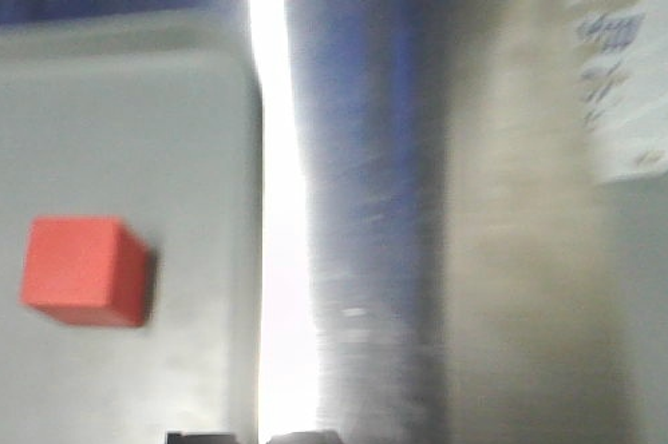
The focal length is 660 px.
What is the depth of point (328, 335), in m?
0.269
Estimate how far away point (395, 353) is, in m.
0.261
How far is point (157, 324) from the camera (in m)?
0.285
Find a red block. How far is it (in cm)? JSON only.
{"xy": [85, 272], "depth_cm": 25.2}
